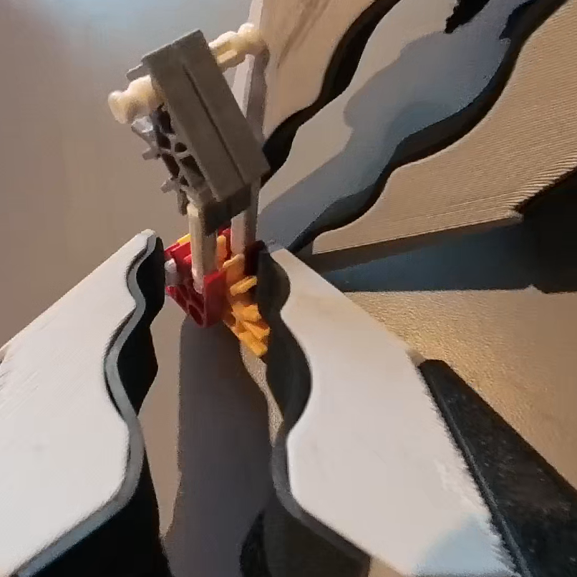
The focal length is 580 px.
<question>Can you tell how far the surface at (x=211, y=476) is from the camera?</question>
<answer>~14.8 cm.</answer>
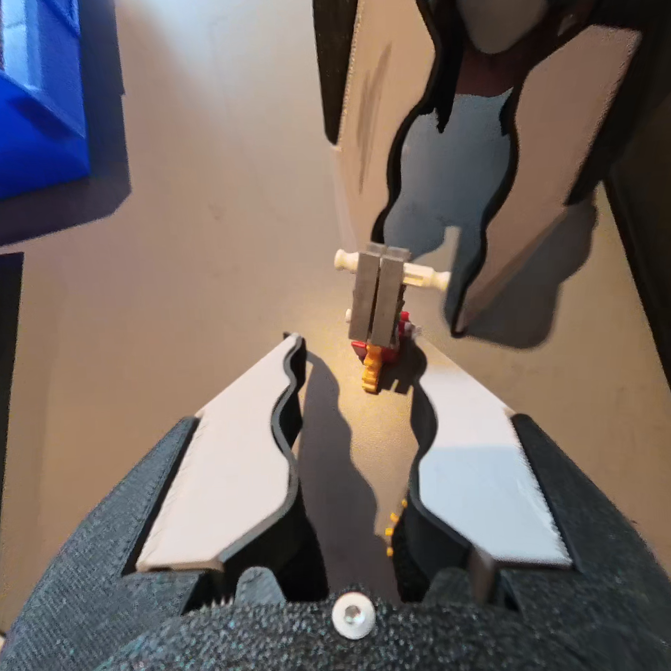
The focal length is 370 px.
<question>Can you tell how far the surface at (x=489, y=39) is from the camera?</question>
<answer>~13.0 cm.</answer>
